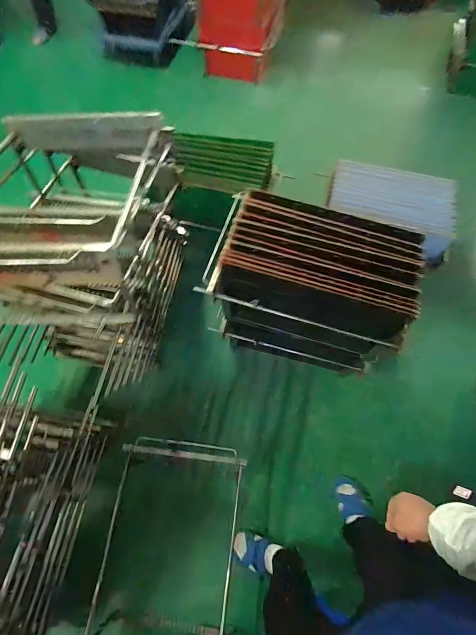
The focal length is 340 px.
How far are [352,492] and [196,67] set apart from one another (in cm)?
246.9

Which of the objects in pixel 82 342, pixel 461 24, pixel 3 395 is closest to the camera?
pixel 3 395

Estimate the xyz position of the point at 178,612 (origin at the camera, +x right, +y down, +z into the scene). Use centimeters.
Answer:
(-19.7, 97.6, 112.3)

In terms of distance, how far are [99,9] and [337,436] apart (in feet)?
9.02

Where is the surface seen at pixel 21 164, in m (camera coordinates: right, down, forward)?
(-0.601, -0.425, 0.943)

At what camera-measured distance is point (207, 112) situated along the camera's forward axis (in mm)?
2231

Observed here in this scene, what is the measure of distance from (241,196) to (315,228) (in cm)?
26.7

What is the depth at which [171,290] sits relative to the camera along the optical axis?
1.37 meters

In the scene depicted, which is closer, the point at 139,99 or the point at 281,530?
the point at 281,530

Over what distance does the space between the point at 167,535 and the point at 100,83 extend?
8.451ft

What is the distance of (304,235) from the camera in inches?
39.44

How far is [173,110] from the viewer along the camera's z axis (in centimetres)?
227.0

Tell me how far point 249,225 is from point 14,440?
78.7 centimetres

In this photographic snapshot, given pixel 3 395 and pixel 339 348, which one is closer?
pixel 3 395

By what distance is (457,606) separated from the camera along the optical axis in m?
0.78

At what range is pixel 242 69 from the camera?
80.31 inches

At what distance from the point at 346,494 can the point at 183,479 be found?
62.9 cm

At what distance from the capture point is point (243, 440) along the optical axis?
139.9 cm

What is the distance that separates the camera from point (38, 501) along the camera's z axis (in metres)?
0.84

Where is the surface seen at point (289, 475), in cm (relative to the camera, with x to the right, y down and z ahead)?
(20.2, 62.5, 133.8)

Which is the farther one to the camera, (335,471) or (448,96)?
(448,96)

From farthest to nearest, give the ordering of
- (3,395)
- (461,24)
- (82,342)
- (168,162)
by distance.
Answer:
(461,24) > (82,342) > (168,162) > (3,395)

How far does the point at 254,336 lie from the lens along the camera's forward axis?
4.688ft
